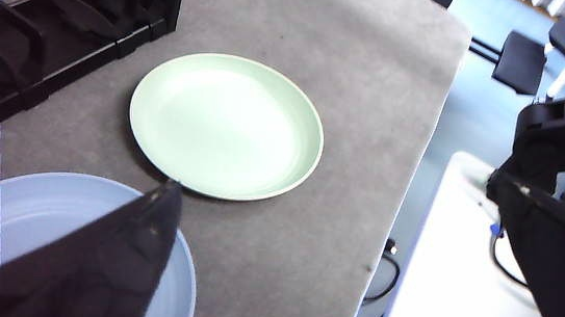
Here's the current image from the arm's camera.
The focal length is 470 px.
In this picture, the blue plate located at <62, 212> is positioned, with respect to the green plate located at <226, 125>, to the left.
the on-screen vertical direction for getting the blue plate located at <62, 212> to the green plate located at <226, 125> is up
